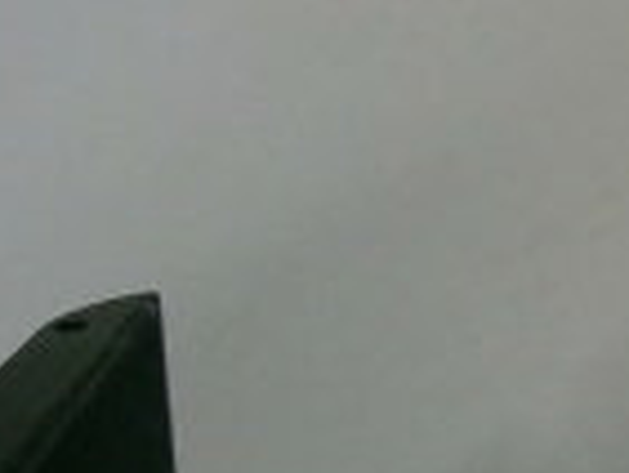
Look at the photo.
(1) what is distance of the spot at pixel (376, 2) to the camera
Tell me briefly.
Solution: The depth is 207 millimeters.
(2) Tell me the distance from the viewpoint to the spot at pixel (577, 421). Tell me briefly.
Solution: Approximately 145 millimeters.
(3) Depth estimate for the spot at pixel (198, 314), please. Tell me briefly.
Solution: 166 millimeters, roughly.
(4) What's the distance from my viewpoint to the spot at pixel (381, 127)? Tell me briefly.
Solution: Around 186 millimeters.
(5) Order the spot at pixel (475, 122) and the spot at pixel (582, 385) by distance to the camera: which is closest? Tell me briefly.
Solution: The spot at pixel (582, 385), it seems.
